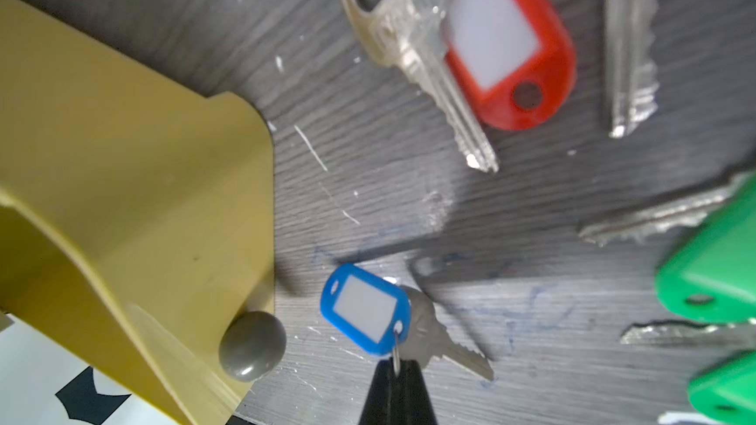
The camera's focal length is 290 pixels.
(1) Give me the width of the blue-tagged key at column 365, row 305, please. Answer in a sentence.
Solution: The estimated width of the blue-tagged key at column 365, row 305 is 0.9 inches.
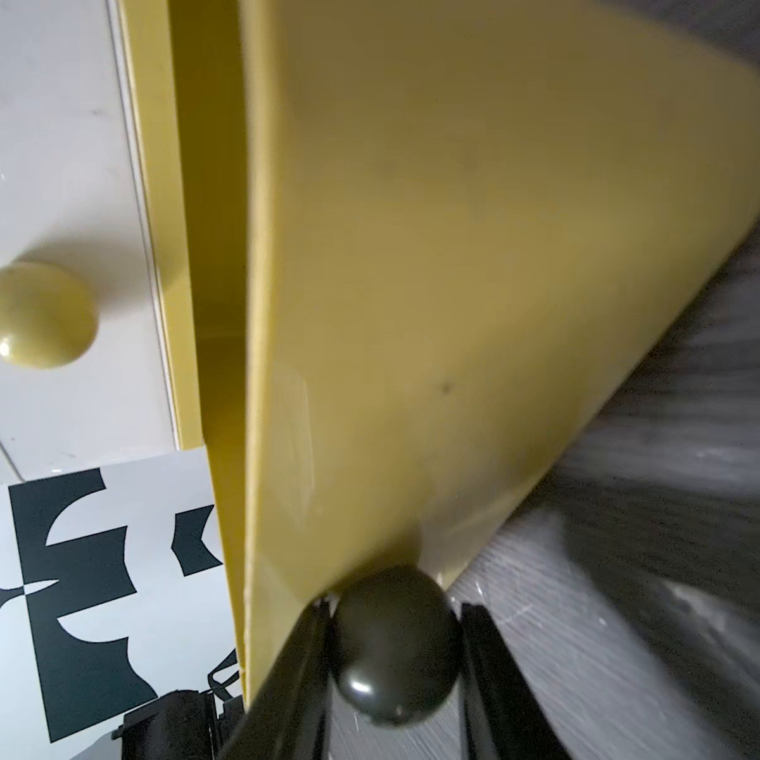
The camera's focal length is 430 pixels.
(2) Give me the width of the dark round knob, please. Answer in a sentence.
Solution: The estimated width of the dark round knob is 1.0 inches.
